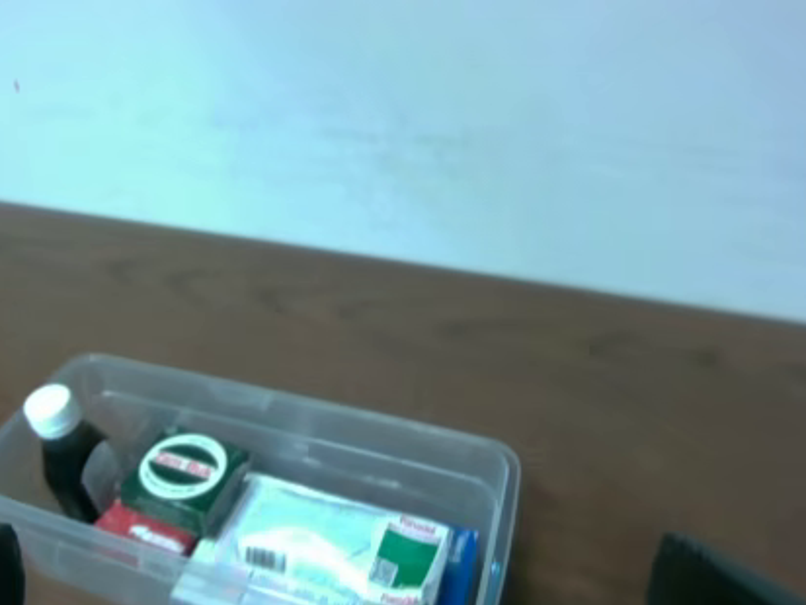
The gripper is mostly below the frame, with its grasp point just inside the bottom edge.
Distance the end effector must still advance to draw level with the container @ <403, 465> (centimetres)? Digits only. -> 26.3
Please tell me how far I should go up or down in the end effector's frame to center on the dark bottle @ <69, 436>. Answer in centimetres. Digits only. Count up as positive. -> -14.6
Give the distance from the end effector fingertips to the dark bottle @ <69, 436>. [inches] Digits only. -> 13.8
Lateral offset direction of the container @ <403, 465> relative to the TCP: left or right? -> right
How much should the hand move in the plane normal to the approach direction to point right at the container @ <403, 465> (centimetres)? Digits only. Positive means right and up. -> 4.2, -16.2
